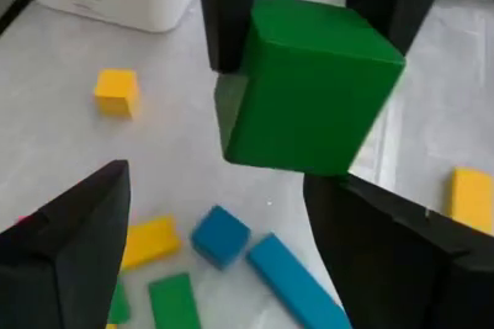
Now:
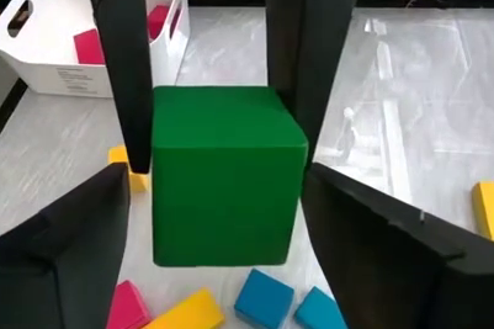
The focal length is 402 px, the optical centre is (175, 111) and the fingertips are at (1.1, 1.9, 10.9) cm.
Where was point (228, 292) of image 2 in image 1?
[190, 223]
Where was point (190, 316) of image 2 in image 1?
[148, 237]
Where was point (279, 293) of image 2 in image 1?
[236, 232]
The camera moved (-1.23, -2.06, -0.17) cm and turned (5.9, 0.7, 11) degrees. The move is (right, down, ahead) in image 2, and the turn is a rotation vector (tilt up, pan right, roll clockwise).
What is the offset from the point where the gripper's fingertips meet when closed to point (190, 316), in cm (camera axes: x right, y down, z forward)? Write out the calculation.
In image 1: (148, 237)
Lens distortion: small
Corrected for the turn = (148, 237) rotated by (-5.9, -0.7, -11) degrees = (172, 287)
Shift in y = 287 − 316 = -29 px
Pixels from centre = 287 − 111 = 176 px
Depth = (focal length × move down − pixels from centre × move ahead) ÷ shift = (402 × (-2.06) − 176 × (-0.17)) ÷ (-29) = (-828.12 − (-29.92)) ÷ (-29) = -798.2 ÷ (-29) = 27.5 cm
Right of the camera = (x − centre x) × depth ÷ focal length = (190 − 175) × 27.5 ÷ 402 = 1.0 cm
Down from the camera = (y − centre y) × depth ÷ focal length = (316 − 111) × 27.5 ÷ 402 = 14.0 cm
Offset = (right, down, depth) − fingertips = (1.0, 14.0, 27.5) − (1.1, 1.9, 10.9) = (-0.1, 12.1, 16.6) cm
Between the fingers? no
